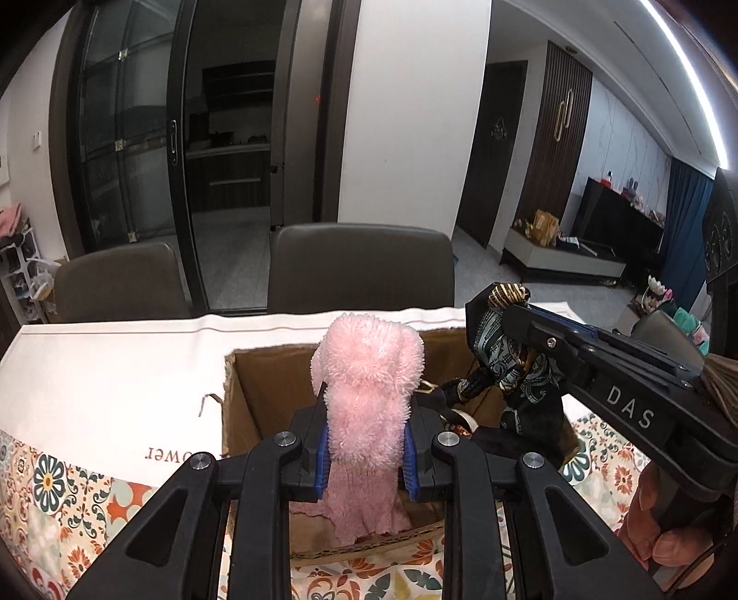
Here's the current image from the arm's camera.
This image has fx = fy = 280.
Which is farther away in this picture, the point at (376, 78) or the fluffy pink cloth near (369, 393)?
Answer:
The point at (376, 78).
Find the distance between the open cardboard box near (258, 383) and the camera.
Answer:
About 0.213 m.
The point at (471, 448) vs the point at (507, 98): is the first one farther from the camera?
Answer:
No.
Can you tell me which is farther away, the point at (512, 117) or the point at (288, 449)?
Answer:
The point at (512, 117).
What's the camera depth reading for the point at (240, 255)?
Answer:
About 2.110 m.
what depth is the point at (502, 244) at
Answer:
About 2.438 m.
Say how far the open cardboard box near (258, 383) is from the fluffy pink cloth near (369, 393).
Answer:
About 0.158 m.
